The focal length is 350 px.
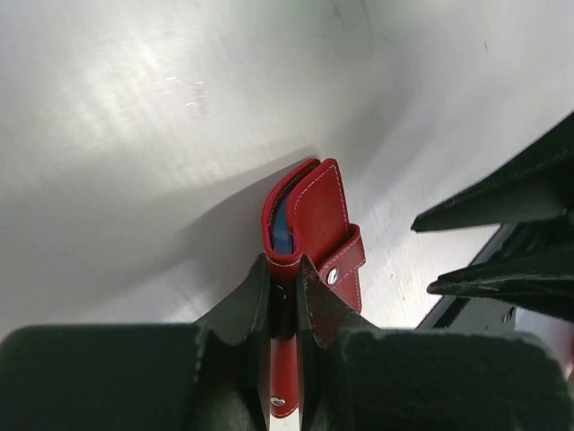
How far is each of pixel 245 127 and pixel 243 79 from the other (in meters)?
0.018

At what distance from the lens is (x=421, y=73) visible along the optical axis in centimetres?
19.4

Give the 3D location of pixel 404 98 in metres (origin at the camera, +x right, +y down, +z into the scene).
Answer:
(0.063, -0.066, 0.190)

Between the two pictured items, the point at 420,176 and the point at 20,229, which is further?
the point at 420,176

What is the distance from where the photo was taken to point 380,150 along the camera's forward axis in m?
0.188

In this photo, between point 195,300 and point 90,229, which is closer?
point 90,229

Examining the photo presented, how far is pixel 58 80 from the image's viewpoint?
102 mm

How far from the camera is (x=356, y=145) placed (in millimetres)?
177

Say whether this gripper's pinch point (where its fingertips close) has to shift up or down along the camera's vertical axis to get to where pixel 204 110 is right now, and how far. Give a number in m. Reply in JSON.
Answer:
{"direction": "up", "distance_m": 0.057}

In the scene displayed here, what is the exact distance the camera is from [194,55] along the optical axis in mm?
122

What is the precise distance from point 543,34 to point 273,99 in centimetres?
25.9

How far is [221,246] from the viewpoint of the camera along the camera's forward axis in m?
0.146

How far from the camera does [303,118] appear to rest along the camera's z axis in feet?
0.502

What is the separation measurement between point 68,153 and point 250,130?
64 millimetres

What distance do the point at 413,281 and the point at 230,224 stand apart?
162mm

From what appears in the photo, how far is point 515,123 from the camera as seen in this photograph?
0.282 m

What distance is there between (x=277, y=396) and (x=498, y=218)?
0.129 m

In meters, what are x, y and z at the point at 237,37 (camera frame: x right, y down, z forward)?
(-0.019, -0.068, 0.129)

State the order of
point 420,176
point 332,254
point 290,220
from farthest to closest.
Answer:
point 420,176, point 332,254, point 290,220

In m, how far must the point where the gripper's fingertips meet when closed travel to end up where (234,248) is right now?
0.022

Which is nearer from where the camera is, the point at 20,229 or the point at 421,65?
the point at 20,229

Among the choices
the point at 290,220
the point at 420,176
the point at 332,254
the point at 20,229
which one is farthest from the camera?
the point at 420,176

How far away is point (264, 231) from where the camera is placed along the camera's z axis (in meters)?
0.129

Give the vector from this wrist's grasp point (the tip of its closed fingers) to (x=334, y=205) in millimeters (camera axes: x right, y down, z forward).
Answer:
(23, -24, 16)

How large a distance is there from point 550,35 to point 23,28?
0.348 metres

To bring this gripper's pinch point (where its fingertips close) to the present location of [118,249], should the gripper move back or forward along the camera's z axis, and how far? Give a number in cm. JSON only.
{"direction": "back", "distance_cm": 2.6}

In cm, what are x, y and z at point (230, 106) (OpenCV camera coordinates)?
(-2.2, -4.3, 13.3)
